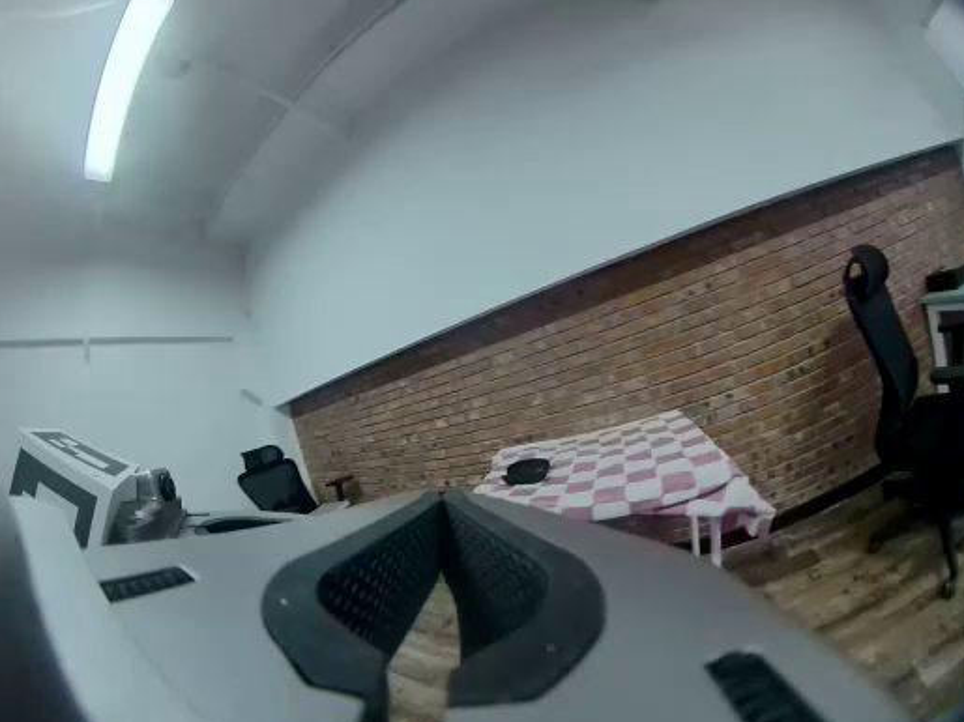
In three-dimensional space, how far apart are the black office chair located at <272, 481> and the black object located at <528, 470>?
1.817m.

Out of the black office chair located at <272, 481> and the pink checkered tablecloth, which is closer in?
The pink checkered tablecloth.

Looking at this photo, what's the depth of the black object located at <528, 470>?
0.912m.

